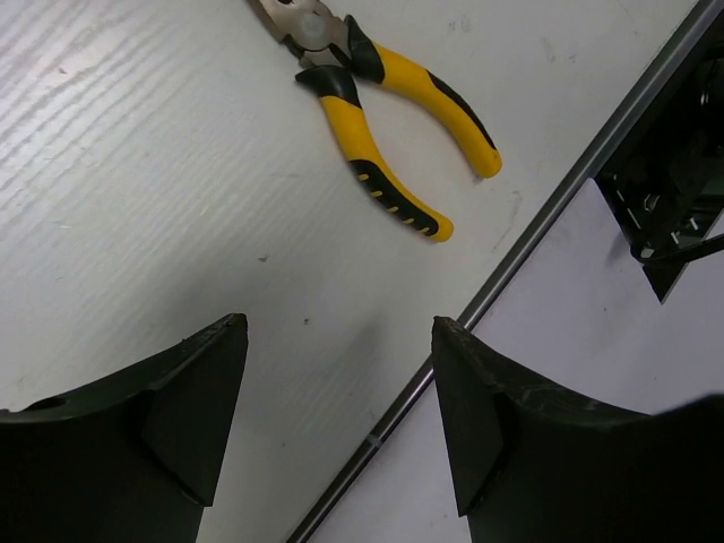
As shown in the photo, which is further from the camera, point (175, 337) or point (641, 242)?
point (641, 242)

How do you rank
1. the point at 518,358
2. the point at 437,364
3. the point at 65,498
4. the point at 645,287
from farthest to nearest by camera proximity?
1. the point at 645,287
2. the point at 518,358
3. the point at 437,364
4. the point at 65,498

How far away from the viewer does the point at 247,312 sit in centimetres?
18.9

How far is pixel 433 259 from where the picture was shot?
0.222 meters

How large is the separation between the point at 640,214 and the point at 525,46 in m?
0.126

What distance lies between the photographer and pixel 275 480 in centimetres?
20.9

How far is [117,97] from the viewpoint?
15.6cm

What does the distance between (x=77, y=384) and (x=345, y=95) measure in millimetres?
153

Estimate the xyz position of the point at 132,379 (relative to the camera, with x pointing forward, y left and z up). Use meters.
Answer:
(0.090, 0.045, -0.021)

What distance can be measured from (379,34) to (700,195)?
0.797 ft

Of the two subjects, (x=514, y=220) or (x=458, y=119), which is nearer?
(x=458, y=119)

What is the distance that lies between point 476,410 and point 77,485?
0.074 metres

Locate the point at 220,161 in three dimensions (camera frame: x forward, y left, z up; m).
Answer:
(0.174, 0.052, 0.045)

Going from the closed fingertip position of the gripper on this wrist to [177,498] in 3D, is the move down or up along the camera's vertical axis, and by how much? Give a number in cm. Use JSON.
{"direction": "down", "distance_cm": 3.1}

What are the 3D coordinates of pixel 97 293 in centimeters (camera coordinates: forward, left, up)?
(16.5, 9.6, -0.7)

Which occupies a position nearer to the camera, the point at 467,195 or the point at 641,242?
the point at 467,195

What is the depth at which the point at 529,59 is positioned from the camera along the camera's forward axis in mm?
224

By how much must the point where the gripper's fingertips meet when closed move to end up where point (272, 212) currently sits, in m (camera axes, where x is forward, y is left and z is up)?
(0.036, 0.029, 0.043)

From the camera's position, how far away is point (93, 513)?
6.8 centimetres

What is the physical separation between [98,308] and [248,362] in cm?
6.2

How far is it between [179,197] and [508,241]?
0.547 ft

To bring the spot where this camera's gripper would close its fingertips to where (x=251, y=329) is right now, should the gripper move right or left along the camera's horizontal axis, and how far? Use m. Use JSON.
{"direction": "left", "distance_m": 0.038}

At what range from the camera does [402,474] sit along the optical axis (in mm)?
235

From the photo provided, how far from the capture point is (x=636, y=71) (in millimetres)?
256

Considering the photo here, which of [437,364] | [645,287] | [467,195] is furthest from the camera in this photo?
[645,287]

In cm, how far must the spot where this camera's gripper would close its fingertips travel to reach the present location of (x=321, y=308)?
5.4

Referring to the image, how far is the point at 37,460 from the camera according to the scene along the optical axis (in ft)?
0.176
